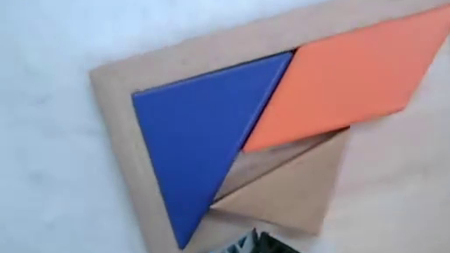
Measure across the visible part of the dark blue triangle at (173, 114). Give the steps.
Actual size ≈ 3.5 cm
Edge pixels: (135, 93), (238, 151)
Size in the image = √((238 − 135)² + (151 − 93)²) = 118 px
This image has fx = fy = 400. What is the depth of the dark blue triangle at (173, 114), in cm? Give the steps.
Depth = focal length × actual size ÷ size in the image = 400 × 3.5 ÷ 118 = 11.9 cm
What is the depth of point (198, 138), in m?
0.121
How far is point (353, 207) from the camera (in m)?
0.130
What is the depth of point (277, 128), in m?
0.120
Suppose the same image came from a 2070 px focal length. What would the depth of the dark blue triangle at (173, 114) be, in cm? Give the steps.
Depth = focal length × actual size ÷ size in the image = 2070 × 3.5 ÷ 118 = 61.4 cm
